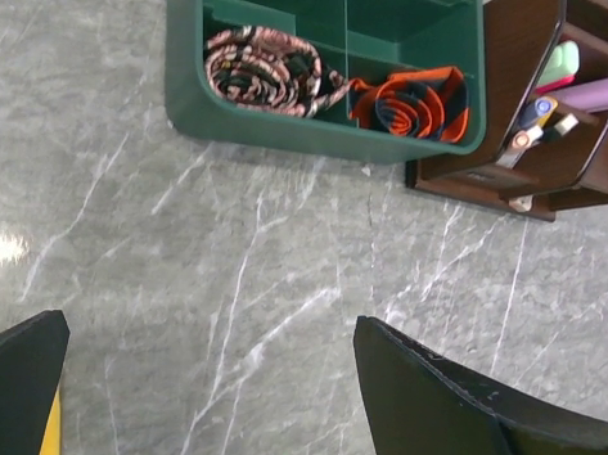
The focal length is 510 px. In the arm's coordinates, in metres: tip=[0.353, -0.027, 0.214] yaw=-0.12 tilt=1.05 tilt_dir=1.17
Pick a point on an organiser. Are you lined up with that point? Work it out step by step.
Organiser: at (589, 169)
Spot straight below the gripper: (89, 320)
Error right in the picture ≈ 0.379 m
Error up in the picture ≈ 0.128 m
Picture right, in the arm's axes = (cos(yaw), sin(yaw)) = (cos(-0.12), sin(-0.12)) = (0.993, -0.120)
Picture up, in the arm's axes = (-sin(yaw), cos(yaw)) = (0.120, 0.993)
Move = error right × picture right + error up × picture up = 0.379 × (0.993, -0.120) + 0.128 × (0.120, 0.993) = (0.392, 0.082) m
New position = tip + move = (0.353, -0.027) + (0.392, 0.082) = (0.745, 0.055) m
Distance to move = √(0.392² + 0.082²) = 0.400 m
Lined up (within 0.02 m)? 0.400 ≥ 0.02, so no
